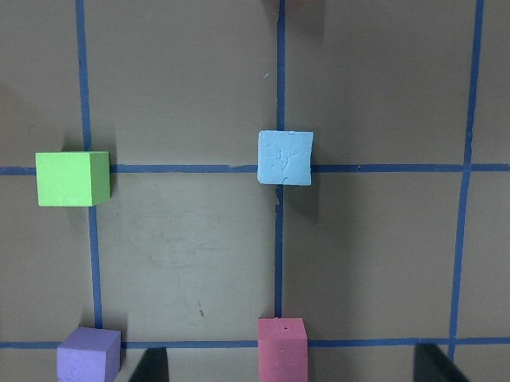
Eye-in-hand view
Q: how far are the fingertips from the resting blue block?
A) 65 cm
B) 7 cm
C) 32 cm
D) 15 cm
C

